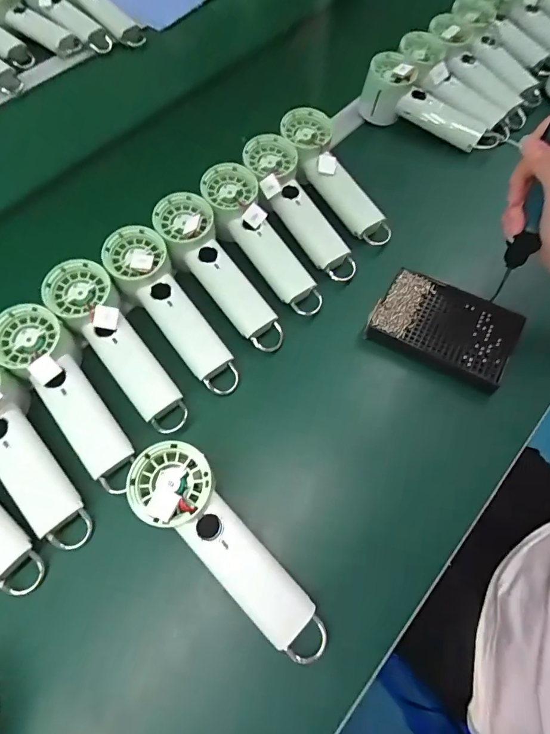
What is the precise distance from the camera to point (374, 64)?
0.54m

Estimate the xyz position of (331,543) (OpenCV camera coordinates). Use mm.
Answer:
(56, 173, 403)

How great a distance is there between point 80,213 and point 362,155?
1.492 ft

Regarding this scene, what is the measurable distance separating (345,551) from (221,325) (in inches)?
10.09

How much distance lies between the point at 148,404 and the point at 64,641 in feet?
0.66

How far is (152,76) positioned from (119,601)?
2.794 feet

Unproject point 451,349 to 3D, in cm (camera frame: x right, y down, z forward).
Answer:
(17.8, -1.8, 41.7)

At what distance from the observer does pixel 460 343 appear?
0.42m

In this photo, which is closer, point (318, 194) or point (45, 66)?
point (318, 194)

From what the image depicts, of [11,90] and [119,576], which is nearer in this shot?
[119,576]

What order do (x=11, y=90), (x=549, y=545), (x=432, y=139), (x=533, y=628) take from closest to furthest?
(x=533, y=628) < (x=549, y=545) < (x=432, y=139) < (x=11, y=90)

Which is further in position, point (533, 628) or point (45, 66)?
point (45, 66)

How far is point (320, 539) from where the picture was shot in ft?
1.33

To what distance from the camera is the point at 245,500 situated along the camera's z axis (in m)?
0.40

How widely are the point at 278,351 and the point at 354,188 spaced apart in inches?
9.07

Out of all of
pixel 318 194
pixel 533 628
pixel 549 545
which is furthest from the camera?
pixel 318 194

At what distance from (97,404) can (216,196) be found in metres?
0.26

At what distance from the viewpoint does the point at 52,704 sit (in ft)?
1.02

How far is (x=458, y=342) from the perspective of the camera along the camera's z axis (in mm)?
422

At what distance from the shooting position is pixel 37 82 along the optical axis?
0.66m

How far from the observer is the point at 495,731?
38.3 cm

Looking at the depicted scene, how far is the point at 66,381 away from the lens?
0.39m

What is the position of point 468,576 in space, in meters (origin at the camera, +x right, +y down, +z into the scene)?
(0.213, 0.231, 0.455)
